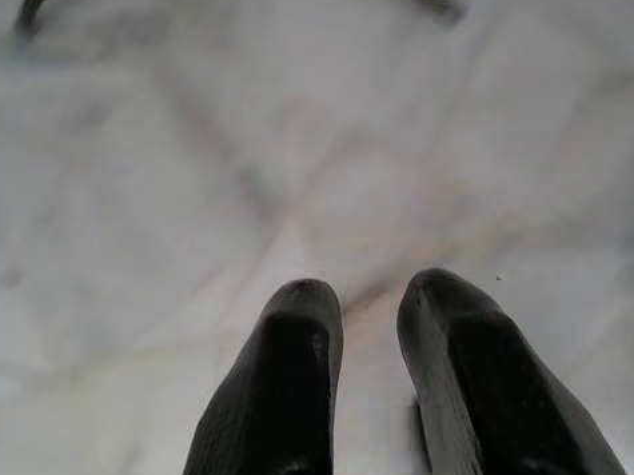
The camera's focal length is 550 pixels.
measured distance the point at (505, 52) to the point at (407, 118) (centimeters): 17.8
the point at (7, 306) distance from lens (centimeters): 83.4
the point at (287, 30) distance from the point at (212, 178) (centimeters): 25.7
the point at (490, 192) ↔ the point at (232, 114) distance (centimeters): 40.1
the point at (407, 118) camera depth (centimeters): 80.6
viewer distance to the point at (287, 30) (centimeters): 84.6
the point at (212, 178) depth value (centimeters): 82.2
